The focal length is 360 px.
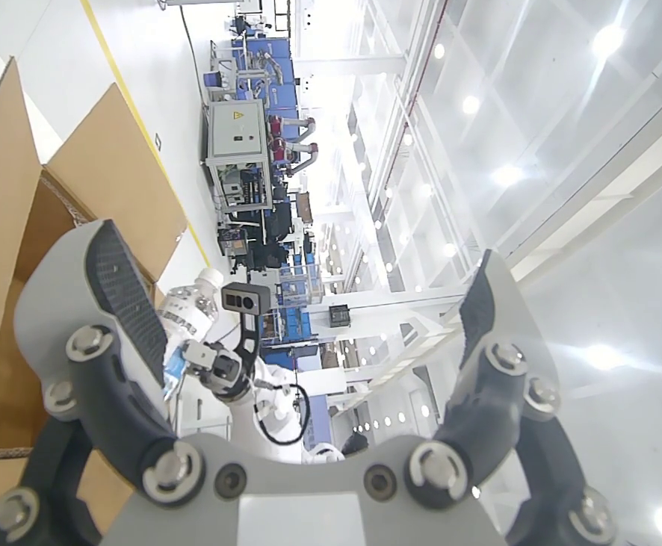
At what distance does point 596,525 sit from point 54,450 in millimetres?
116

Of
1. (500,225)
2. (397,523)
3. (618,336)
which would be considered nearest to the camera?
(397,523)

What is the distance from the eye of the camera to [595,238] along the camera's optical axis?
11.388ft

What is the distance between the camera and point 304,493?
0.068 meters

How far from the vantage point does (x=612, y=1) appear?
9.095ft

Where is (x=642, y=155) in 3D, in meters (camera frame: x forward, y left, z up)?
(2.526, -2.291, 0.848)

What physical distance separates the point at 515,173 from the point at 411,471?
498.1 cm

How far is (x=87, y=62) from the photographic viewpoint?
1676 millimetres

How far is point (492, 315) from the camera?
0.334 ft

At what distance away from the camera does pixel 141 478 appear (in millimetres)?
70

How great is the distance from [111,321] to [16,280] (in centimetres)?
50.3

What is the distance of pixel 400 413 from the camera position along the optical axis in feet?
23.761

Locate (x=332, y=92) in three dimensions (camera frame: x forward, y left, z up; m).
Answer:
(6.663, -0.044, 3.526)

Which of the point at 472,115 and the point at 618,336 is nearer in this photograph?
the point at 618,336

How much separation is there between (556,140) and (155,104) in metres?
3.948

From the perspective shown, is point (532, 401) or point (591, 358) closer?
point (532, 401)

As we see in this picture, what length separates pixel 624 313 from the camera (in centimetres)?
323.4

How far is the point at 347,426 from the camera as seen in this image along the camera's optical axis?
7912 mm

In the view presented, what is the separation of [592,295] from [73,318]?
439.3cm

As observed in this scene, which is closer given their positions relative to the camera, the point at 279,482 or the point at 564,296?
the point at 279,482

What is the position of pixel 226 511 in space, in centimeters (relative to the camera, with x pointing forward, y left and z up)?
(6.6, 1.9, -4.3)

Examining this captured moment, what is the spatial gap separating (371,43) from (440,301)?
5029 millimetres

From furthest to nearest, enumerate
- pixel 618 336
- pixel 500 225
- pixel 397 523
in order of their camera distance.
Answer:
pixel 500 225
pixel 618 336
pixel 397 523
